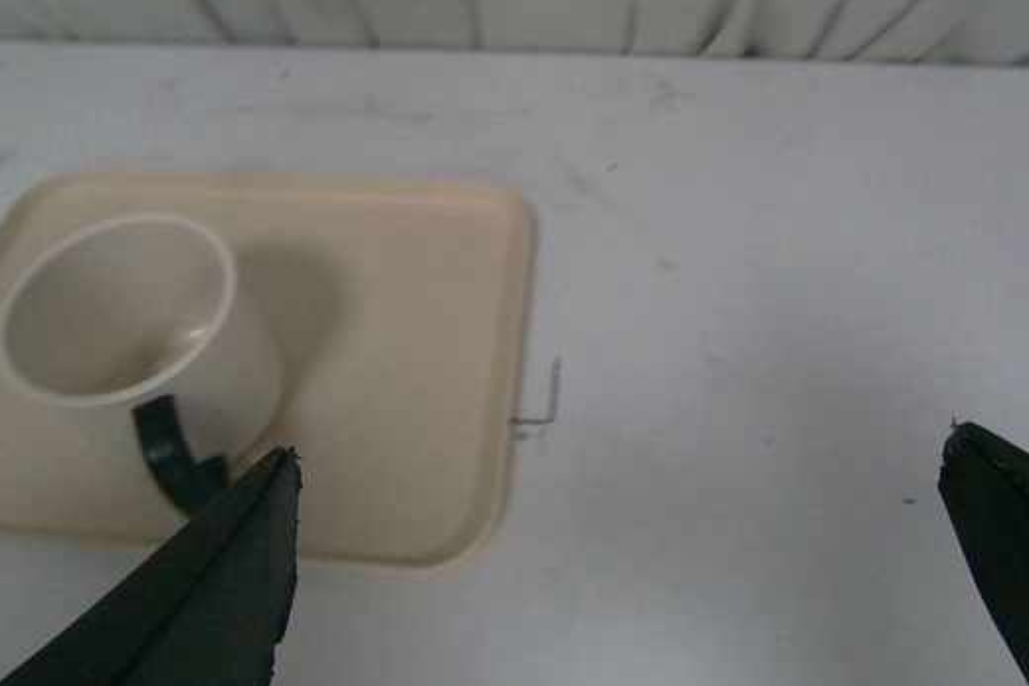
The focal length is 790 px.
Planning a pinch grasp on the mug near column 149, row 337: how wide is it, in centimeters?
I'd estimate 11.8 centimeters.

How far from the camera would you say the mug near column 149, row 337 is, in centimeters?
39.8 centimeters or so.

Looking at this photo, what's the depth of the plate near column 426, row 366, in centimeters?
Maybe 39.4 centimeters.

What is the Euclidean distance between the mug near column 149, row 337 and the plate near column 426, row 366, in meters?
I get 0.142 meters.

